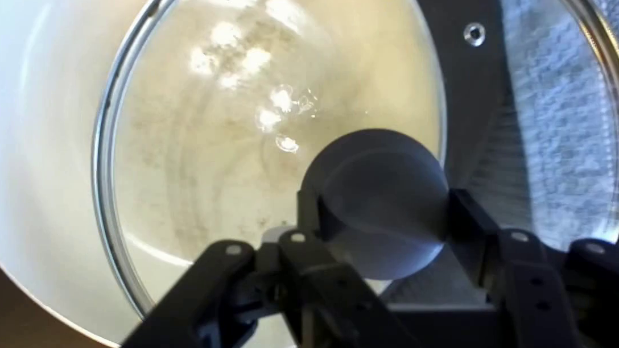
the point at 548,152 depth value	0.289 metres
distant one of the point at 462,346, the point at 155,169	The point at 155,169
the point at 180,162 minus the point at 327,327 depth	0.197 metres
d(the point at 548,152, the point at 405,268)	0.188 metres
estimated depth of the point at 369,198	0.160 metres
the point at 155,169 to the point at 462,346 dist	0.245 metres
